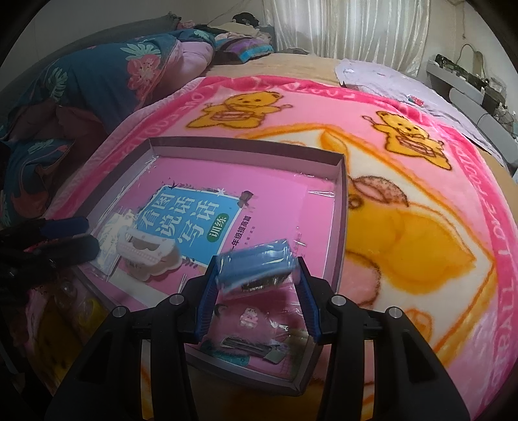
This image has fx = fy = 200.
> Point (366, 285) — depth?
5.8 inches
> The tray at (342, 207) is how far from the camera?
6.6 inches
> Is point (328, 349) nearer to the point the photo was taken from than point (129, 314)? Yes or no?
no
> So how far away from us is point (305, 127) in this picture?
12.5 inches
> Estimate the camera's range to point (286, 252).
4.1 inches
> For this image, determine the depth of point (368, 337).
2.4 inches
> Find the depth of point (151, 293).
6.0 inches
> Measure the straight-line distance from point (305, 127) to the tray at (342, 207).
8.2 inches
